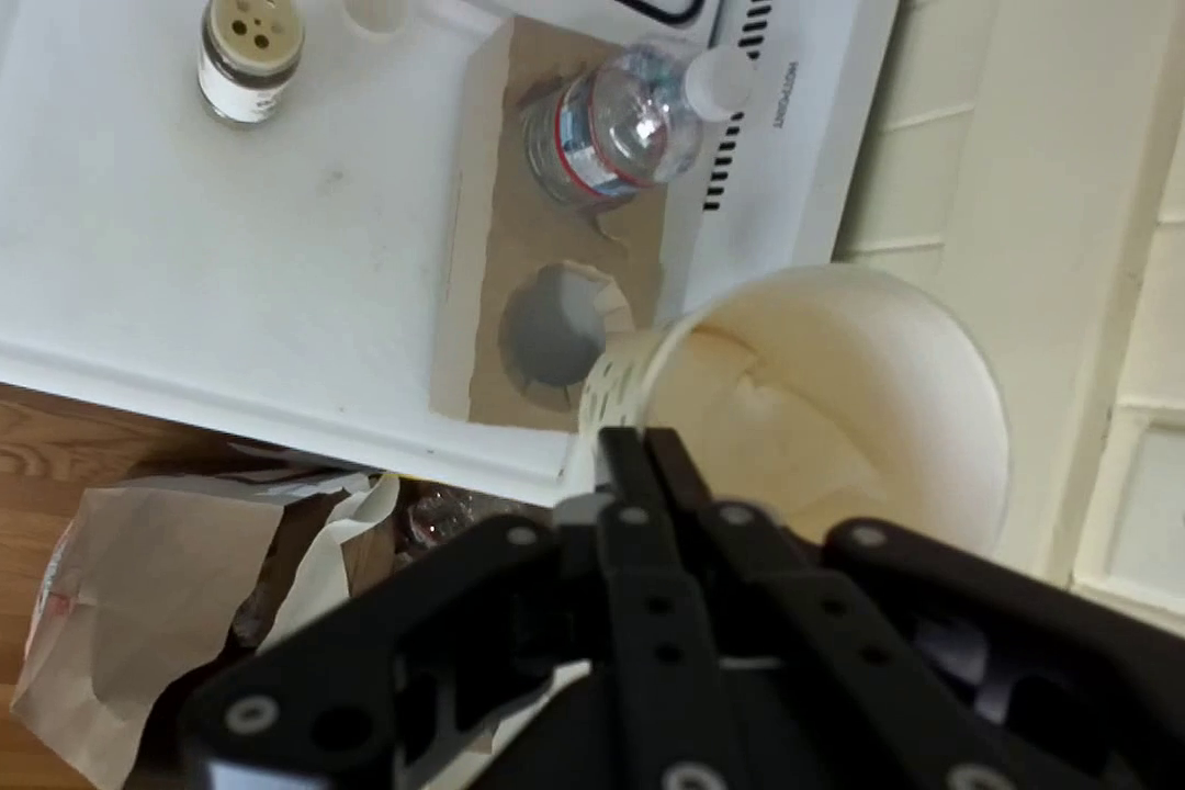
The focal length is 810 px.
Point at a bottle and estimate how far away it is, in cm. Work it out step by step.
Position in the image: (611, 133)
Edge pixels: (609, 60), (676, 176)
Size in pixels = sqrt((676 - 609)^2 + (176 - 60)^2) = 134 px
True size ≈ 6.1 cm
Distance from the camera = focal length * true size / size in pixels = 810 * 6.1 / 134 = 36.9 cm
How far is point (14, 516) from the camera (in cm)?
124.0
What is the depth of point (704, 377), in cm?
22.0
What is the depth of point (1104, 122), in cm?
38.3
